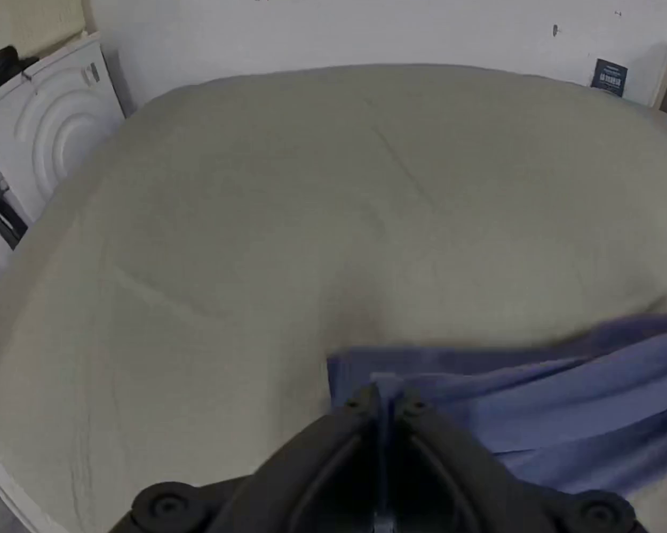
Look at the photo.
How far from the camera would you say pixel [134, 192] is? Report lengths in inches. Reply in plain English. I'd say 17.3 inches.
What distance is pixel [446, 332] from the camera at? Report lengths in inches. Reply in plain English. Somewhere near 8.7 inches.
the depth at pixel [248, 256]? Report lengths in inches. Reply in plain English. Its depth is about 12.0 inches.
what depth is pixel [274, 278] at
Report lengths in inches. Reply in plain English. About 11.0 inches.
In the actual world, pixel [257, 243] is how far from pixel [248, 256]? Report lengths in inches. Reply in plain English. Somewhere around 0.7 inches.
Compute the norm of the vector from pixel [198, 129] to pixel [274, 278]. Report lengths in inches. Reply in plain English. That's roughly 18.8 inches.
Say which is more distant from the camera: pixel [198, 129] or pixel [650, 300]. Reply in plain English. It's pixel [198, 129].
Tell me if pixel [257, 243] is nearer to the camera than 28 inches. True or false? True.
